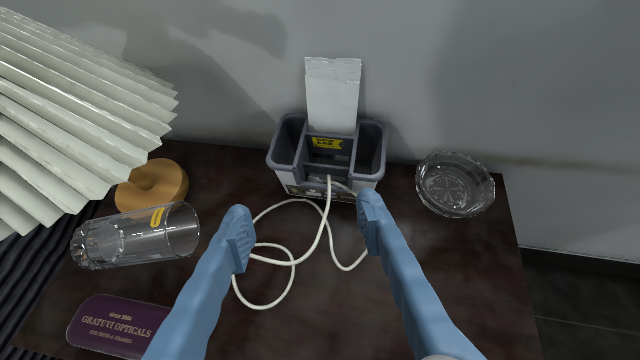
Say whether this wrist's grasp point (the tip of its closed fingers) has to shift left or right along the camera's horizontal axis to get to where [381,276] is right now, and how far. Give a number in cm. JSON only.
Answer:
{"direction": "right", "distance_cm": 8.7}

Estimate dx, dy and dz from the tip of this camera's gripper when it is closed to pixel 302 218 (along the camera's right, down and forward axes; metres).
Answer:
(-0.014, 0.028, 0.168)

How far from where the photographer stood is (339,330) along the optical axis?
273 mm

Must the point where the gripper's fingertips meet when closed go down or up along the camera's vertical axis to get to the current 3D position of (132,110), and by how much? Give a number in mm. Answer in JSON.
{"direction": "up", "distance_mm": 89}

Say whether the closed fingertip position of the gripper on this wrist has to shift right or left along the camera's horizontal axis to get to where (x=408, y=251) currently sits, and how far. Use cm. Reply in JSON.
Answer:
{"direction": "right", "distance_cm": 5.1}

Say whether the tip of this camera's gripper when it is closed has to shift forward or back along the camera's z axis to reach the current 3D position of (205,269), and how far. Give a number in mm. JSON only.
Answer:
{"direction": "back", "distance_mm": 59}

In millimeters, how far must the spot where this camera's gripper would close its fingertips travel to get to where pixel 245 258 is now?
49

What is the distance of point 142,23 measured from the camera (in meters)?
0.260

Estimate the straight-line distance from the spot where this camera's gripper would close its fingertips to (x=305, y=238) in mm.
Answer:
163

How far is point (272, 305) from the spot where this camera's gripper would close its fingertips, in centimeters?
17.3

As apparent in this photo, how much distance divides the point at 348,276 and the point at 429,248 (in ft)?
0.365

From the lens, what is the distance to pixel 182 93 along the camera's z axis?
1.127ft

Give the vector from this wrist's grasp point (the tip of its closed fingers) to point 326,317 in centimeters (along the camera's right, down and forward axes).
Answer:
(1.8, 13.3, 10.6)

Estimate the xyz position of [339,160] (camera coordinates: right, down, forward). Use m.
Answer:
(0.028, -0.028, 0.351)

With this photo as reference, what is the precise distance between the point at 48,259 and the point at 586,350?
117.8cm

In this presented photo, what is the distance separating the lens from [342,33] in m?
0.233

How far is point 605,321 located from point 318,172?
0.885 meters

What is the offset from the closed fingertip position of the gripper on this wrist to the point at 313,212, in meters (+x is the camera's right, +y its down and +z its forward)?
(0.001, 0.020, 0.172)

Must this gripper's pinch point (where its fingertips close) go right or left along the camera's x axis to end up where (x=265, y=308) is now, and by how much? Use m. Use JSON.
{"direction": "left", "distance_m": 0.054}

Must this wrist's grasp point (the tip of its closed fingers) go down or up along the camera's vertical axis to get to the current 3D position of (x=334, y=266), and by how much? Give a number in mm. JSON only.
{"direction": "down", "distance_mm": 84}
